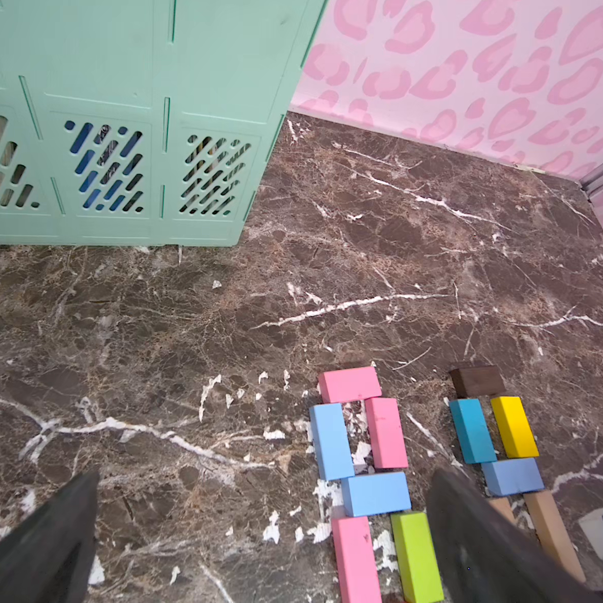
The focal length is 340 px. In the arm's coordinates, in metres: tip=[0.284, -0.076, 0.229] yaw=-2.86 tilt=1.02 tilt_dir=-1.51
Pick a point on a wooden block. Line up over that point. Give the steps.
Wooden block: pixel (509, 412)
Where the gripper would land: (175, 497)
Error right in the image ≈ 0.353 m
Error up in the image ≈ 0.077 m
Image right, in the arm's axes = (cos(yaw), sin(yaw)) = (cos(-2.86), sin(-2.86)) = (-0.961, -0.278)
Image up, in the arm's axes = (-sin(yaw), cos(yaw)) = (0.278, -0.961)
Move = error right × image right + error up × image up = 0.353 × (-0.961, -0.278) + 0.077 × (0.278, -0.961) = (-0.318, -0.172) m
Goal = tip + move = (0.284, -0.076) + (-0.318, -0.172) = (-0.034, -0.248) m
Length of the move = √((-0.318)² + (-0.172)²) = 0.362 m
Lined up to begin with (within 0.02 m)? 0.362 ≥ 0.02, so no
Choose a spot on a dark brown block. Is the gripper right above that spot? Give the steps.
Dark brown block: pixel (475, 380)
Where the gripper would land: (175, 497)
Error right in the image ≈ 0.325 m
Error up in the image ≈ 0.111 m
Image right, in the arm's axes = (cos(yaw), sin(yaw)) = (cos(-2.86), sin(-2.86)) = (-0.961, -0.278)
Image up, in the arm's axes = (-sin(yaw), cos(yaw)) = (0.278, -0.961)
Move = error right × image right + error up × image up = 0.325 × (-0.961, -0.278) + 0.111 × (0.278, -0.961) = (-0.281, -0.197) m
Goal = tip + move = (0.284, -0.076) + (-0.281, -0.197) = (0.003, -0.273) m
Length of the move = √((-0.281)² + (-0.197)²) = 0.343 m
Lined up (within 0.02 m)? 0.343 ≥ 0.02, so no
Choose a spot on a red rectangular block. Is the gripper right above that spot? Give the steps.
Red rectangular block: pixel (389, 454)
Where the gripper would land: (175, 497)
Error right in the image ≈ 0.193 m
Error up in the image ≈ 0.033 m
Image right, in the arm's axes = (cos(yaw), sin(yaw)) = (cos(-2.86), sin(-2.86)) = (-0.961, -0.278)
Image up, in the arm's axes = (-sin(yaw), cos(yaw)) = (0.278, -0.961)
Move = error right × image right + error up × image up = 0.193 × (-0.961, -0.278) + 0.033 × (0.278, -0.961) = (-0.176, -0.085) m
Goal = tip + move = (0.284, -0.076) + (-0.176, -0.085) = (0.108, -0.161) m
Length of the move = √((-0.176)² + (-0.085)²) = 0.195 m
Lined up (within 0.02 m)? 0.195 ≥ 0.02, so no
